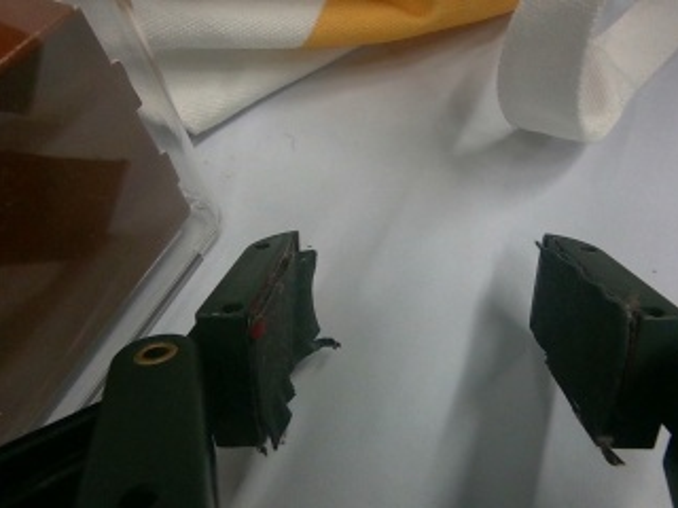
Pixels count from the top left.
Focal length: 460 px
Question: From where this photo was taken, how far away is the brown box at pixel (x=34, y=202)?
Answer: 3.0 inches

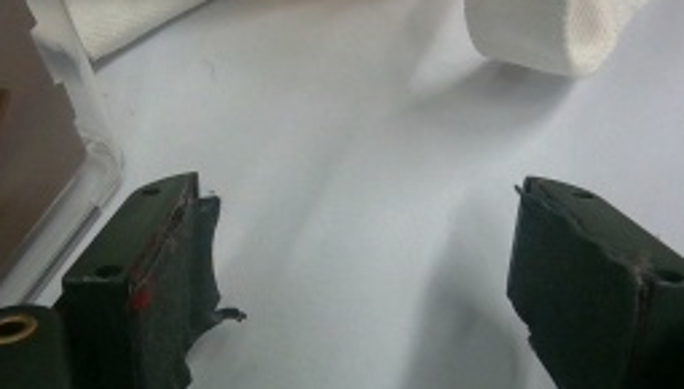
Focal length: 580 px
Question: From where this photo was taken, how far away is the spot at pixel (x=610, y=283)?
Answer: 2.9 inches

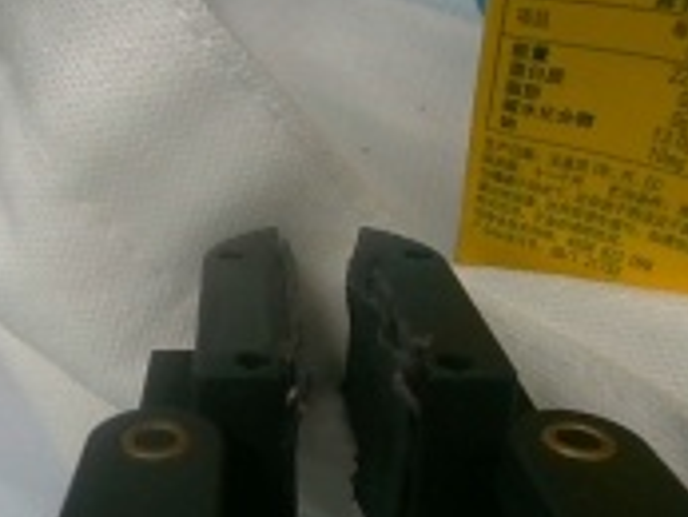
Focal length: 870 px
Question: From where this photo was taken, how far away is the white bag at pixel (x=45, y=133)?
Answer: 3.8 inches

